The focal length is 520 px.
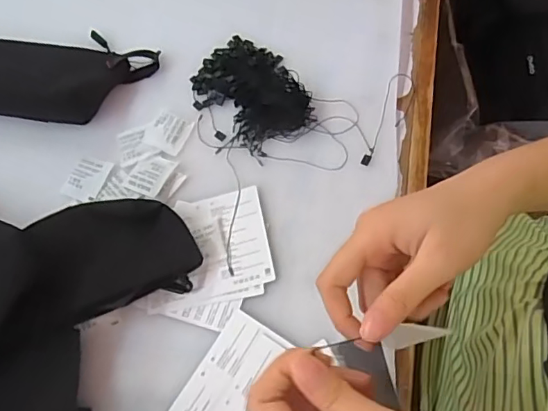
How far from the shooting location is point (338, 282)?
0.297 m

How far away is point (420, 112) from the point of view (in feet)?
1.641

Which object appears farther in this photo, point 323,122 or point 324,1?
point 324,1

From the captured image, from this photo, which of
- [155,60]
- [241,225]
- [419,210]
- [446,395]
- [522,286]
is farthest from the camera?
[155,60]

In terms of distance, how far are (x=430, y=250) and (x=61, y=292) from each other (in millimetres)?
288

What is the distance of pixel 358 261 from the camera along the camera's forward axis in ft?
0.973

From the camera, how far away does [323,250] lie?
0.464 meters

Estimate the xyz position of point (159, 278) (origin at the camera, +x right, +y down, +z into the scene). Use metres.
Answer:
(-0.092, 0.058, 0.442)

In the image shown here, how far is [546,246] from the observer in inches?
16.45

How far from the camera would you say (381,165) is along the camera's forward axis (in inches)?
18.82

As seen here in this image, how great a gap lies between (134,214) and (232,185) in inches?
3.49

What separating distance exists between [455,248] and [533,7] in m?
0.614

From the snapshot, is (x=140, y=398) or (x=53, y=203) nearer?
(x=140, y=398)

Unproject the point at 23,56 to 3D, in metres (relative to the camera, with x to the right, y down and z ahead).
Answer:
(-0.249, -0.151, 0.544)

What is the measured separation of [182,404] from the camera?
428mm

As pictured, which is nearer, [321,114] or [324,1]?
[321,114]

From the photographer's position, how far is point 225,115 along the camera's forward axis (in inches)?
20.36

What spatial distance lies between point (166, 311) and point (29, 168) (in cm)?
20.3

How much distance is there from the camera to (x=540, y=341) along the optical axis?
0.342 m

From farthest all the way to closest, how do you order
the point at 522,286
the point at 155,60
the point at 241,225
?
the point at 155,60 → the point at 241,225 → the point at 522,286

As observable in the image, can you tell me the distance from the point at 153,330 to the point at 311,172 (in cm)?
19.1

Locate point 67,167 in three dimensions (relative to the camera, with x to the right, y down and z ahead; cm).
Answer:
(-19.5, -3.7, 51.8)
